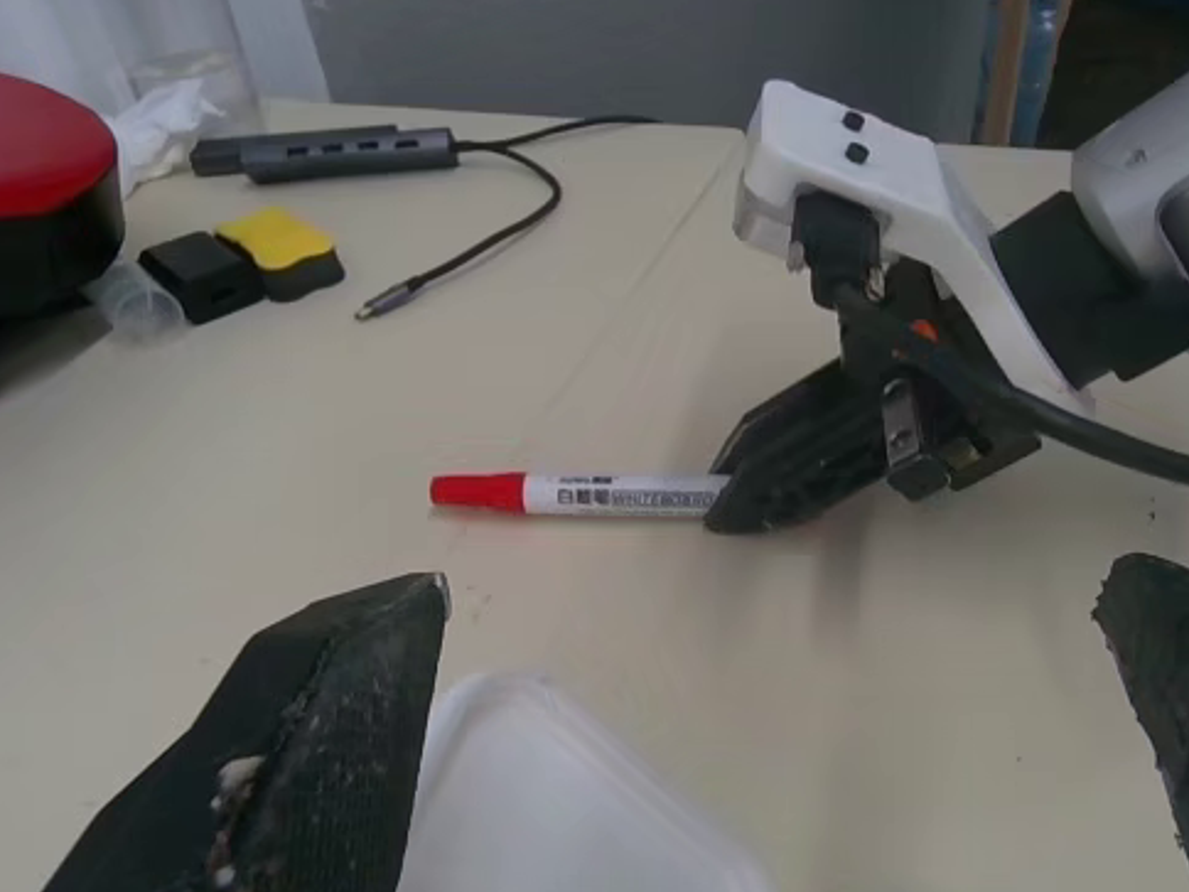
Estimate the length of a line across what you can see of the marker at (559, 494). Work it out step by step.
Actual size ≈ 9.4 cm
Edge pixels: (431, 493), (715, 496)
Size in the image = √((715 − 431)² + (496 − 493)²) = 284 px
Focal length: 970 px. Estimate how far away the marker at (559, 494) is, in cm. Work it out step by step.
Depth = focal length × actual size ÷ size in the image = 970 × 9.4 ÷ 284 = 32.1 cm
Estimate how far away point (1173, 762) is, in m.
0.088
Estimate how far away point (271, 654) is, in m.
0.075
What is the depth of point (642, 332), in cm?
40.4
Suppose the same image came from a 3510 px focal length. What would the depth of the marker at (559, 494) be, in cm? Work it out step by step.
Depth = focal length × actual size ÷ size in the image = 3510 × 9.4 ÷ 284 = 116.2 cm
